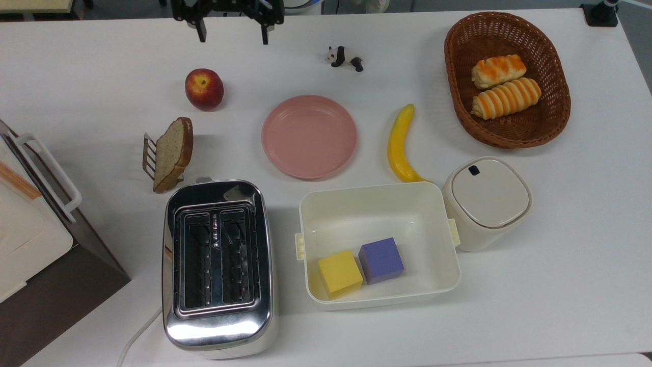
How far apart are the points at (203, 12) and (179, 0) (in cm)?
3.4
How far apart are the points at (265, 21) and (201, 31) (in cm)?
9.9
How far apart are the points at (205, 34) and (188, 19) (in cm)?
4.1
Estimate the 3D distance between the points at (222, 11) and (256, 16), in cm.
4.7
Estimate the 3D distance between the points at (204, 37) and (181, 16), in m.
0.052
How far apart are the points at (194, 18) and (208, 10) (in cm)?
3.2
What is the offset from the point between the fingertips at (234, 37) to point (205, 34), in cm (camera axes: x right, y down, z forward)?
-4.2, -0.4, -0.5
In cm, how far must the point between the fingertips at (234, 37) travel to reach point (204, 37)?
4.4
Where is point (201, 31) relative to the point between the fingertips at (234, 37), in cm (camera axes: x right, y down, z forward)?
-4.2, -0.1, -2.4
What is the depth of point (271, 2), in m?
0.602
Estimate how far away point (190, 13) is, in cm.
63.2
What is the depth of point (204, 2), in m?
0.602
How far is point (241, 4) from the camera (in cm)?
59.8
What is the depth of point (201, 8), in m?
0.607
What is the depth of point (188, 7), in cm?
63.4
